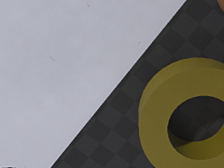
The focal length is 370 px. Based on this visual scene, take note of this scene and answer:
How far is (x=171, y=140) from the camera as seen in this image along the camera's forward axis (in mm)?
173

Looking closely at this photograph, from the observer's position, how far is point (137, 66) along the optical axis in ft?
0.585

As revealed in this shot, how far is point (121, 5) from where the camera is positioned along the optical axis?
0.172 meters

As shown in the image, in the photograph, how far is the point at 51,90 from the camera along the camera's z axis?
0.186 metres

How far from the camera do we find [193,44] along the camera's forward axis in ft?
0.570
